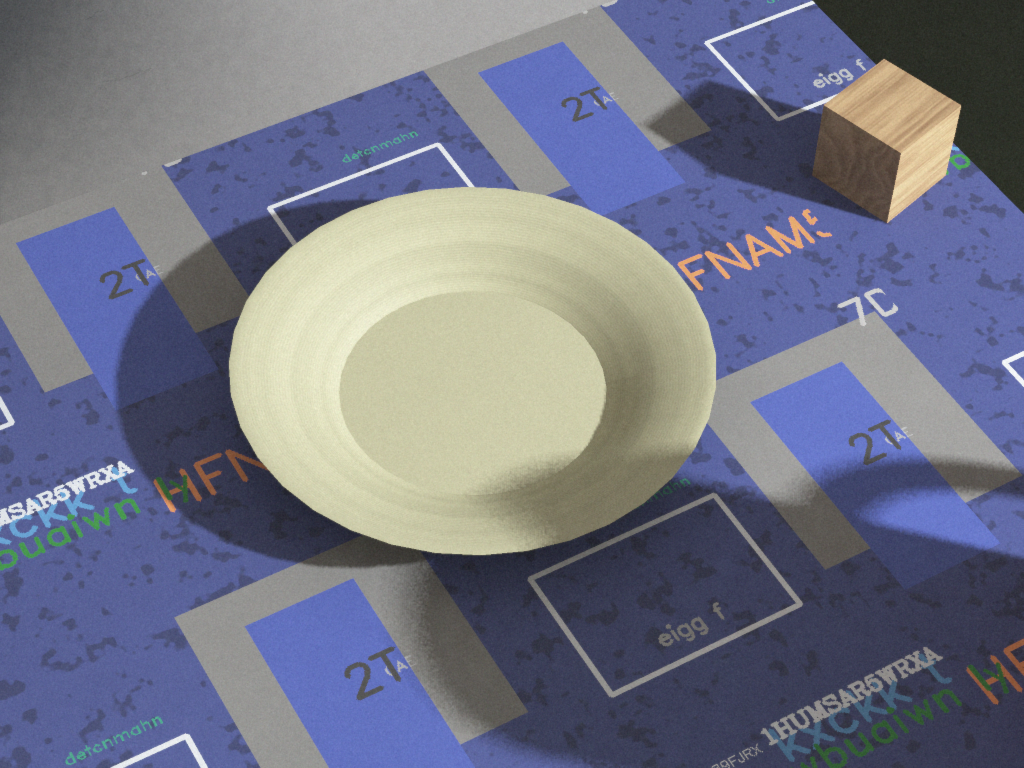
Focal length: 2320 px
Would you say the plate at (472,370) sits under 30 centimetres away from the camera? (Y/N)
N
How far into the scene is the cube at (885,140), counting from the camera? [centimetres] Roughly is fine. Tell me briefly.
The cube at (885,140) lies at roughly 72 centimetres from the camera.
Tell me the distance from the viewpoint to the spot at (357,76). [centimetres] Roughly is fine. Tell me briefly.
From the viewpoint of this photo, the spot at (357,76) is 78 centimetres away.
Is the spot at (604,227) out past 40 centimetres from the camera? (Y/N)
Y
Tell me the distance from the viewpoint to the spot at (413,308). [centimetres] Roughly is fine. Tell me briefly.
The camera is separated from the spot at (413,308) by 70 centimetres.
